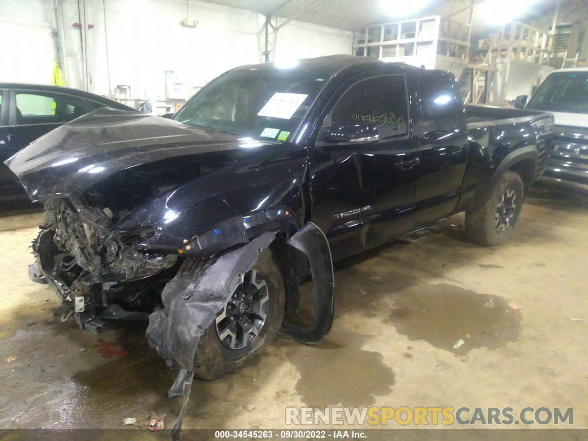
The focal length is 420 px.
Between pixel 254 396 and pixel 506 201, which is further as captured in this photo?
pixel 506 201

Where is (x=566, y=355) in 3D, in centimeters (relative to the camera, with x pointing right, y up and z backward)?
(179, -89, -273)

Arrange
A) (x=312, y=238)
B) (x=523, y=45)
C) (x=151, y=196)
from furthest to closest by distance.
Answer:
(x=523, y=45) > (x=312, y=238) > (x=151, y=196)

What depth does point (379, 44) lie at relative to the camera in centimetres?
862

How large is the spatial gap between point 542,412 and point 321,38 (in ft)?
28.0

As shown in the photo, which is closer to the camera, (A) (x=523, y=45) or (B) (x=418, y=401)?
(B) (x=418, y=401)

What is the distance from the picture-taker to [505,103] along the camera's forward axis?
30.6 feet

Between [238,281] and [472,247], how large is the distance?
3.26 meters

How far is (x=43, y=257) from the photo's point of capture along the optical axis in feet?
8.76

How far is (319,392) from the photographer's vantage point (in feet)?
7.69

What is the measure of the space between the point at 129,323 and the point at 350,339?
1.55 meters

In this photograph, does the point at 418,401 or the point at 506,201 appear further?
the point at 506,201

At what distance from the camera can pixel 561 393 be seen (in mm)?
2381

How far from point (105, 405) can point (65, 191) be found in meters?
1.15

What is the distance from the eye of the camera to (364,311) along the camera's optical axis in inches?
126

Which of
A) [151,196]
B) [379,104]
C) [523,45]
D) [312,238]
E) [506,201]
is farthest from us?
[523,45]

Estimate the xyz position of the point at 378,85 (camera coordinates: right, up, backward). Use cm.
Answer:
(61, 98, -301)

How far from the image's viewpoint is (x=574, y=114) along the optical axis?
6.11 m

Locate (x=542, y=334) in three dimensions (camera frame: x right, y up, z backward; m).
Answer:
(1.76, -0.81, -2.95)

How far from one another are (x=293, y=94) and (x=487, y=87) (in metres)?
8.31

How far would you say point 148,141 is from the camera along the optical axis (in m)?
2.31

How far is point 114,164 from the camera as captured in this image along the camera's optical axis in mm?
2016

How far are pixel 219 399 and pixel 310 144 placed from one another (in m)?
1.56
